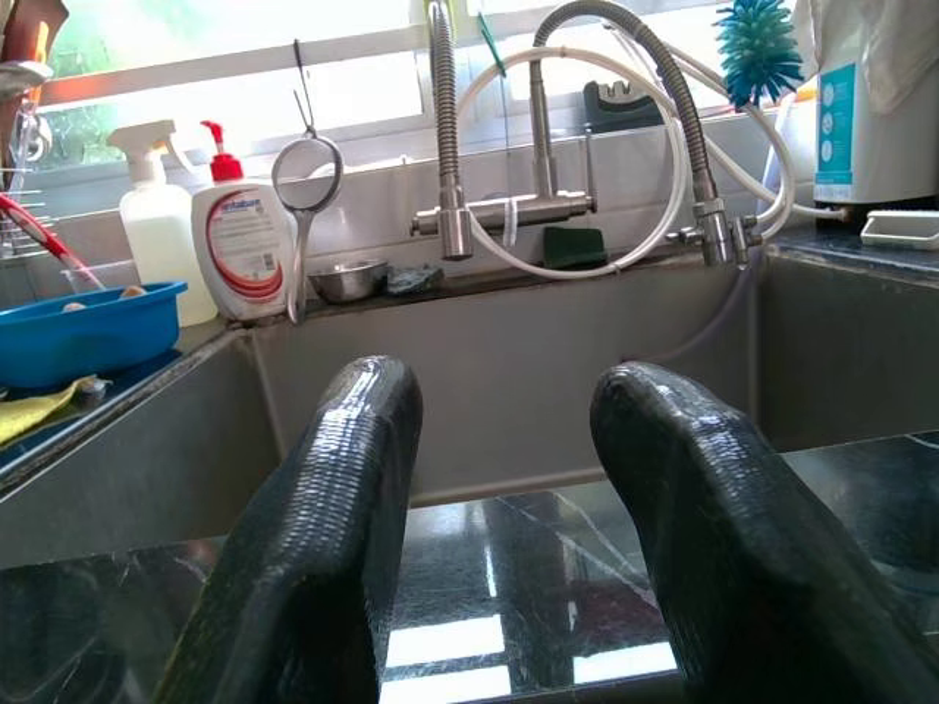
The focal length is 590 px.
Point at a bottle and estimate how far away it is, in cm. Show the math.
Position in the image: (157, 206)
Endpoints: (126, 232), (190, 219)
Apparent span = sqrt((190 - 126)**2 + (232 - 219)**2) = 65 px
Physical span ~ 6.6 cm
Depth = focal length * physical span / apparent span = 590 * 6.6 / 65 = 59.9 cm
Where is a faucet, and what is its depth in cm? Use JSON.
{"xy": [725, 241], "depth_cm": 46.1}
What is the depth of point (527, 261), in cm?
62.0
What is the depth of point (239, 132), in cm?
61.3
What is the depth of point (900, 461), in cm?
16.1
